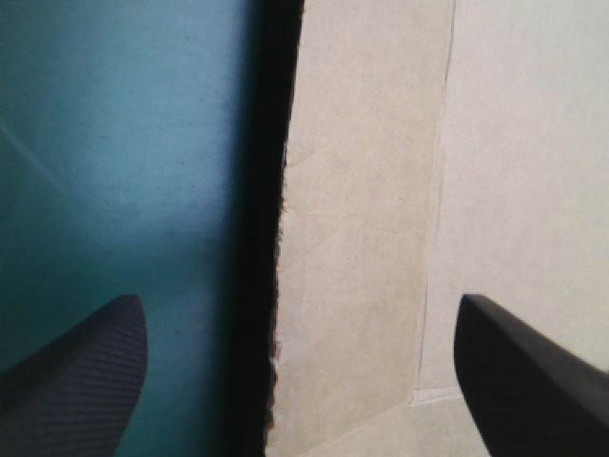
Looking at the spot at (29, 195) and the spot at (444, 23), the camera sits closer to the spot at (29, 195).
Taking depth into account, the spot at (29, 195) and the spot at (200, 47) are 3 inches apart.
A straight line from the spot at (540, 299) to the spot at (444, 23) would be 6 inches long.
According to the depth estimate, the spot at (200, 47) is 7 inches from the camera.
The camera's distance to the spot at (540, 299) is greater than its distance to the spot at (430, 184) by 2 inches.
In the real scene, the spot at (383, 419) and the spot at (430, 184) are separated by 4 inches, point to point.
